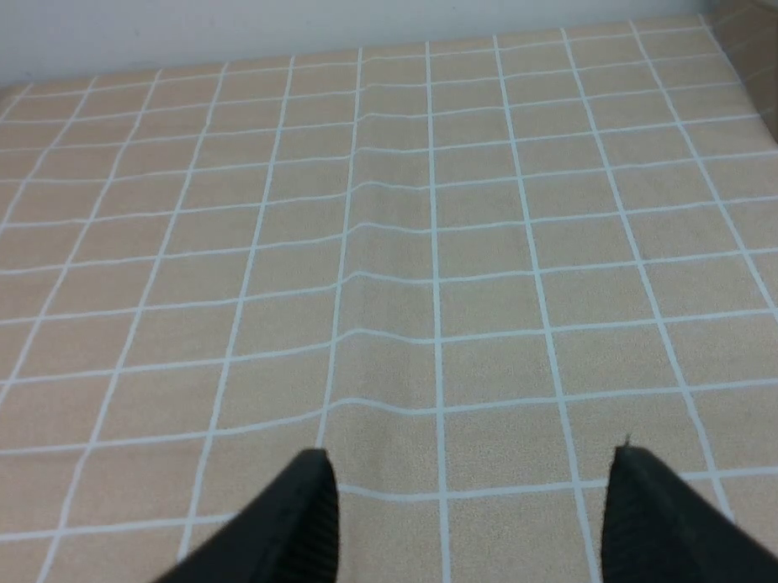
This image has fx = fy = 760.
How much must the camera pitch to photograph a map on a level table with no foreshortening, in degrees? 49 deg
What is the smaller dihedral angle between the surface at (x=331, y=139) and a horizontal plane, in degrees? 0 deg
